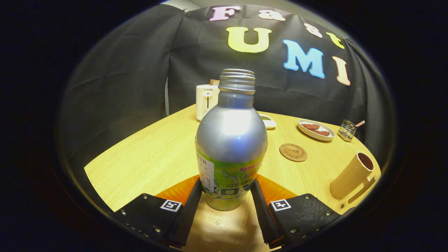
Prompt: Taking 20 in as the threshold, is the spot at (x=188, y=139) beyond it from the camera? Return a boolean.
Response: false

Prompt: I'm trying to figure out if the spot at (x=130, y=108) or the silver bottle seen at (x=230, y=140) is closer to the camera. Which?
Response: The silver bottle seen at (x=230, y=140) is closest.

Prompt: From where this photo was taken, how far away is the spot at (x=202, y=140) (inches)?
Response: Its depth is about 3.3 in.

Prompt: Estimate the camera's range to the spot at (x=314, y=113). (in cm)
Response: The camera is 66.1 cm from the spot at (x=314, y=113).

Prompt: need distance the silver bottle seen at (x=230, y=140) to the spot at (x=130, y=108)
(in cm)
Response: Roughly 77.0 cm.

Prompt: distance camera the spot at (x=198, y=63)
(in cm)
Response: 63.5 cm from the camera.

